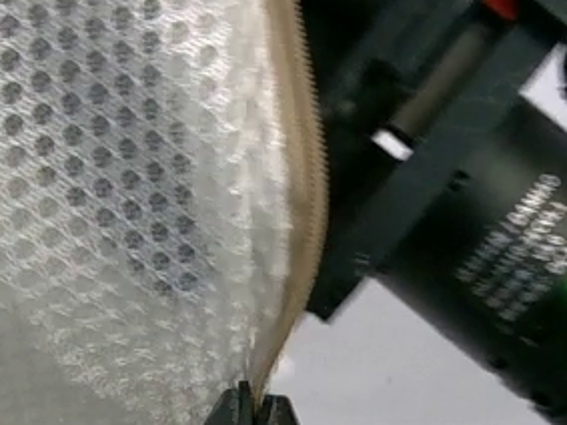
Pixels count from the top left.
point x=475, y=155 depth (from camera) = 7 inches
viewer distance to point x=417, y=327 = 18 inches
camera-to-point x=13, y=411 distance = 7 inches
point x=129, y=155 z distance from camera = 6 inches
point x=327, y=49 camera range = 6 inches
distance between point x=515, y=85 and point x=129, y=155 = 3 inches
